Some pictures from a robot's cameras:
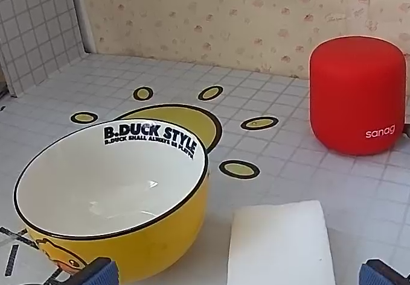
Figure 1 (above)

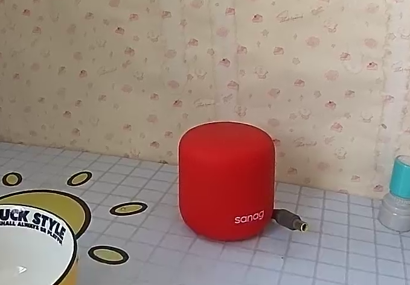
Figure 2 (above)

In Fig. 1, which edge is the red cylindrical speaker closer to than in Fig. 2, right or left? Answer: right
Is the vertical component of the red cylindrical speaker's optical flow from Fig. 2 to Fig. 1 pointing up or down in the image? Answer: up
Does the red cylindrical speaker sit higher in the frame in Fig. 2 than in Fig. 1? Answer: no
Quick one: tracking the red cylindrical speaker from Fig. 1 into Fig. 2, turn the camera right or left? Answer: left
